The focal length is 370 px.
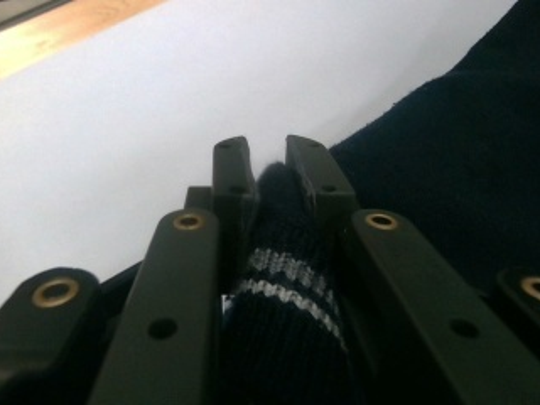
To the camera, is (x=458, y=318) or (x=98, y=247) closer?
(x=458, y=318)

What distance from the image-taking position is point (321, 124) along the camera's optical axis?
0.28 metres

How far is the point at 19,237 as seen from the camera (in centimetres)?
20.8

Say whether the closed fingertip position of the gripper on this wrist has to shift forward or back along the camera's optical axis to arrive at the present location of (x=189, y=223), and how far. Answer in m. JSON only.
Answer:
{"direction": "back", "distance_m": 0.026}

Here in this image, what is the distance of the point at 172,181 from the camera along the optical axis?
9.49 inches

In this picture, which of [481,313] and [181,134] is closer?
[481,313]

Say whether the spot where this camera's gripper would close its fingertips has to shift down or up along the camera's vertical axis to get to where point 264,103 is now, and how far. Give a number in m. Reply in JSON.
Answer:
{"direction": "up", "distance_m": 0.073}

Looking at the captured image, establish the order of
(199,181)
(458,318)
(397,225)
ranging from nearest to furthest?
(458,318) → (397,225) → (199,181)

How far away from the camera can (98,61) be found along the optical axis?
0.30 metres

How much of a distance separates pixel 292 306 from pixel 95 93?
27.2 cm

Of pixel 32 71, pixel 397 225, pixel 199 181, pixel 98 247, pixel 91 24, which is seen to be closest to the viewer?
pixel 397 225

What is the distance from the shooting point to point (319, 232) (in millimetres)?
91

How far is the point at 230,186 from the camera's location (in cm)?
9.2

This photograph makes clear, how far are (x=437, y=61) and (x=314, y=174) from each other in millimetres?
293

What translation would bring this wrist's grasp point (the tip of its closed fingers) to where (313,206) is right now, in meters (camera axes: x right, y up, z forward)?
(0.015, -0.006, -0.016)

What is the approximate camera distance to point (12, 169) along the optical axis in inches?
9.22

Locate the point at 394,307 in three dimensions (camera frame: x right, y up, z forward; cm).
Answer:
(2.1, -1.8, 6.4)

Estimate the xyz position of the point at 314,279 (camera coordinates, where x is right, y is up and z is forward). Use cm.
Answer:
(1.0, -1.7, 8.2)

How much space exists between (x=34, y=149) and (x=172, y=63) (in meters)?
0.13

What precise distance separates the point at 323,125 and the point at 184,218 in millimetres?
216

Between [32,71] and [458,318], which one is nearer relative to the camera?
[458,318]

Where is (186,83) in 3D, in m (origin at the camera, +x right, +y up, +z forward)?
(-0.068, 0.097, 0.293)

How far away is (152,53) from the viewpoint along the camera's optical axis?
0.31 meters

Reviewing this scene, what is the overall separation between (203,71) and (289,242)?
253 millimetres

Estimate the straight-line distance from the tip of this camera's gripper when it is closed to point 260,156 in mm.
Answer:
154

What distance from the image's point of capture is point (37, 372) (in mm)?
47

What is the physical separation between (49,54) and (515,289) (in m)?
0.39
